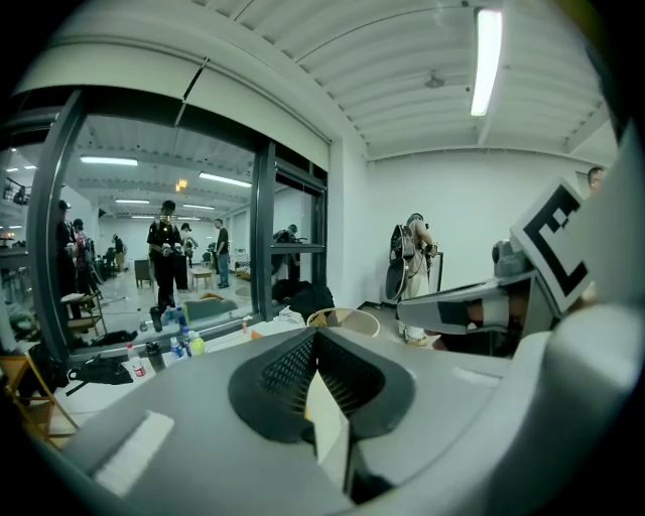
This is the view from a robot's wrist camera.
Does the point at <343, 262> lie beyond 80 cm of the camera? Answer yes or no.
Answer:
yes
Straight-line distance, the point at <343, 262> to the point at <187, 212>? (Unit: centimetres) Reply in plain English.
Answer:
The real-world distance between the point at <343, 262> and the point at <187, 212> is approximately 549.2 cm.
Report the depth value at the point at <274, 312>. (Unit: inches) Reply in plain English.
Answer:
From the lens, the point at <274, 312> is about 56.4 in away.
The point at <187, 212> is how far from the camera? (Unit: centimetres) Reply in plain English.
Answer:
The camera is separated from the point at <187, 212> by 409.3 cm.
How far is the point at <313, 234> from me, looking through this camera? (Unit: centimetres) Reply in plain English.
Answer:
The range from the camera to the point at <313, 234> is 205.8 cm.
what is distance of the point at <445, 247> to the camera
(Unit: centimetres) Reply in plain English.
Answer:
From where the picture was taken, the point at <445, 247> is about 199.8 cm away.
